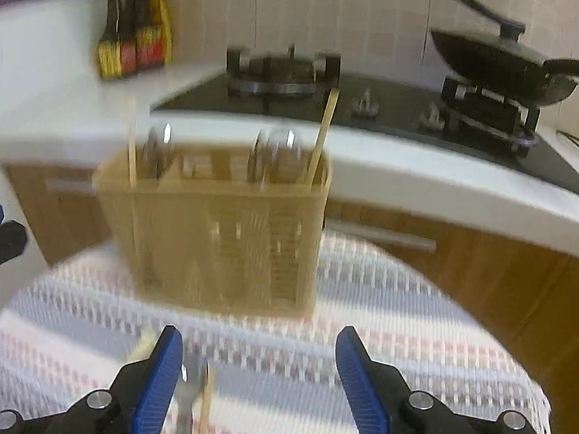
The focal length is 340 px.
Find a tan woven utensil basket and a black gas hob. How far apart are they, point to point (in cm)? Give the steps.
Tan woven utensil basket: pixel (203, 237), depth ≈ 25.8 cm
Black gas hob: pixel (403, 104), depth ≈ 49.8 cm
Gap across the image ≈ 37.8 cm
Depth gap = 49.8 - 25.8 = 24.0 cm
Distance = √(gap across the image² + depth gap²) = √(37.8² + 24.0²) = 44.8 cm
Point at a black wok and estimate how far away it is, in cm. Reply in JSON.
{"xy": [497, 63], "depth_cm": 36.1}
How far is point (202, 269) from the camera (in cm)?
28.4
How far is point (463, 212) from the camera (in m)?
0.33
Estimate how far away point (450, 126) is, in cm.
43.8
